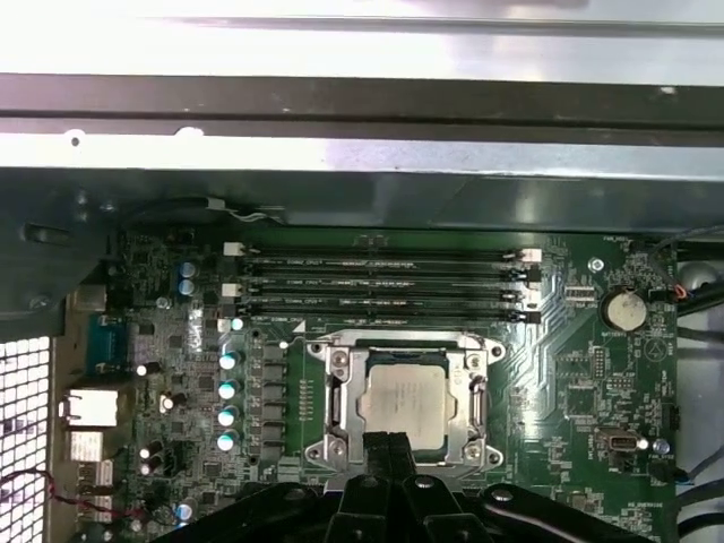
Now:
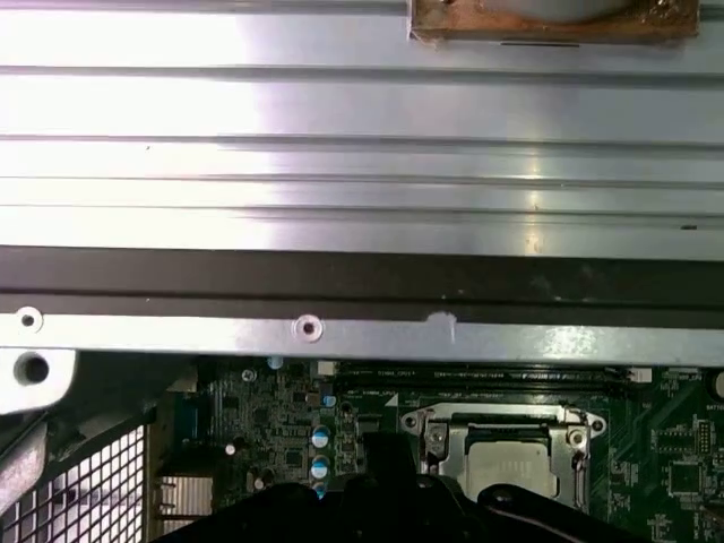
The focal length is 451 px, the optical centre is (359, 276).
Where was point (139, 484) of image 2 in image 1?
[43, 393]
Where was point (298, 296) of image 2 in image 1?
[64, 113]
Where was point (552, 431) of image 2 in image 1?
[450, 354]
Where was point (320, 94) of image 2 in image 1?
[241, 42]
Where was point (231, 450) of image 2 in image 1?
[142, 371]
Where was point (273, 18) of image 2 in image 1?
out of view
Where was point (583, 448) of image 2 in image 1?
[480, 371]
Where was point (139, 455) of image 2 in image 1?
[43, 364]
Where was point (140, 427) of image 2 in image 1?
[45, 337]
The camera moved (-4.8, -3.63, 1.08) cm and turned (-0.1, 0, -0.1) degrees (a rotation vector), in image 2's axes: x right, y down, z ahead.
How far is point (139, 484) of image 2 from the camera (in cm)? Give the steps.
Same point in image 1: (43, 393)
Lens distortion: small
With the camera's turn undone = (43, 393) rotated by (0.1, 0, 0.1) degrees = (43, 392)
Parallax in x = 43 − 139 = -96 px
Pixels from centre = 43 − 359 = -316 px
Depth = (focal length × move right − pixels from centre × move ahead) ÷ parallax = (451 × (-4.8) − (-316) × 1.08) ÷ (-96) = (-2164.8 − (-341.28)) ÷ (-96) = -1823.52 ÷ (-96) = 19.0 cm
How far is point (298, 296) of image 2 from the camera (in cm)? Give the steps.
Same point in image 1: (64, 113)
Lens distortion: small
With the camera's turn undone = (64, 113) rotated by (0.1, 0, 0.1) degrees = (64, 112)
Parallax in x = 64 − 298 = -234 px
Pixels from centre = 64 − 359 = -295 px
Depth = (focal length × move right − pixels from centre × move ahead) ÷ parallax = (451 × (-4.8) − (-295) × 1.08) ÷ (-234) = (-2164.8 − (-318.6)) ÷ (-234) = -1846.2 ÷ (-234) = 7.9 cm
